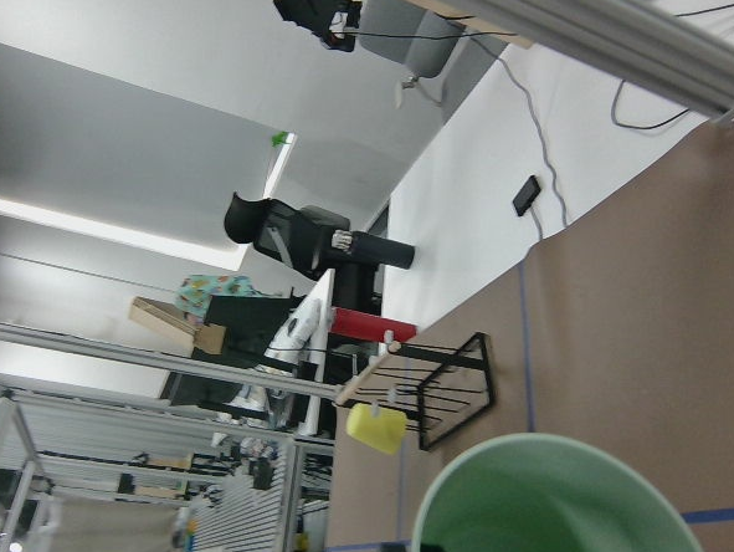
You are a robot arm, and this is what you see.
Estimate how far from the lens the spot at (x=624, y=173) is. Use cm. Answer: Approx. 90.8cm.
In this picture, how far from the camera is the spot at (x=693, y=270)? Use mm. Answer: Approx. 618mm.
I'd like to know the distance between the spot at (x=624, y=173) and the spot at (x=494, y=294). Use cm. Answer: Approx. 27.9cm.
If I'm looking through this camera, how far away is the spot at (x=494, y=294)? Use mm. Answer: Approx. 978mm.
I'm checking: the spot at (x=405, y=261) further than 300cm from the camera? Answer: No.
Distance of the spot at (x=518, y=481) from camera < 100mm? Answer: No.
